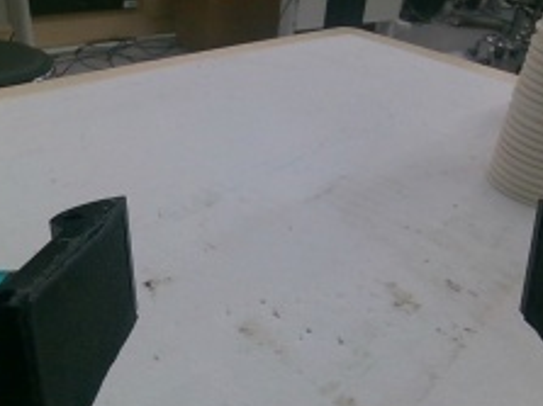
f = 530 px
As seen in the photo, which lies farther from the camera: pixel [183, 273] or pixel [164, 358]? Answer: Pixel [183, 273].
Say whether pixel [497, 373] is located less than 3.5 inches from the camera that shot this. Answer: Nope.
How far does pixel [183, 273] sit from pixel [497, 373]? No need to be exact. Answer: 6 inches.
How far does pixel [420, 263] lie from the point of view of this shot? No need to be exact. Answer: 11 inches.
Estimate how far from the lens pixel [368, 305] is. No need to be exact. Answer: 9 inches.
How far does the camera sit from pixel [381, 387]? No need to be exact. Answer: 8 inches.
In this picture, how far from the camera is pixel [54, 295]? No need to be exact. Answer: 3 inches.
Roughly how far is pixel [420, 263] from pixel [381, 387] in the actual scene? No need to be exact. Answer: 3 inches.
